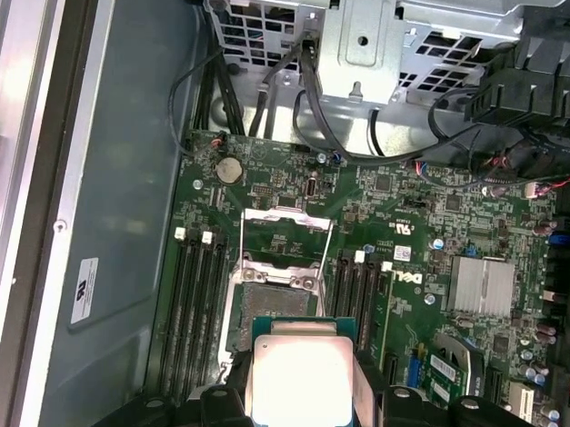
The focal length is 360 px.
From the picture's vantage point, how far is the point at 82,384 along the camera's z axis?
0.183 metres

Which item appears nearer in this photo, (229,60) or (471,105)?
(471,105)

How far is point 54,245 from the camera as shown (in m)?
0.133

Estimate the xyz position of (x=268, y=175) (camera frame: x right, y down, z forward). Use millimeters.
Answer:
(-13, -30, 289)

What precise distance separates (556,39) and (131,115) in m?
0.251

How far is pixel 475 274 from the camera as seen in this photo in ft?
0.907

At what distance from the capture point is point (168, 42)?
8.95 inches

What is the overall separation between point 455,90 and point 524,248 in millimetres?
138

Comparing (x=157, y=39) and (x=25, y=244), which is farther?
(x=157, y=39)

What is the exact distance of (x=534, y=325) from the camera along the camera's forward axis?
284 millimetres

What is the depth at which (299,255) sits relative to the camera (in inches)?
11.20

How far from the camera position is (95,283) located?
180 mm

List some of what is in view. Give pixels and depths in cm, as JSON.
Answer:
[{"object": "cpu", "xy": [302, 377], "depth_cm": 14.8}, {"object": "open socket", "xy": [275, 291], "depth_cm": 27.9}, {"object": "finned heatsink", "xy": [484, 286], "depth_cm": 27.5}]

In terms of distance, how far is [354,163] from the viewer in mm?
276

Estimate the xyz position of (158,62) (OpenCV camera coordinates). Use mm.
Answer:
(-75, -90, 213)

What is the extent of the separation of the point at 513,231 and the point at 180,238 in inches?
10.34

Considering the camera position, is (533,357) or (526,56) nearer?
(526,56)

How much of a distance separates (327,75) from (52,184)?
15.3 cm
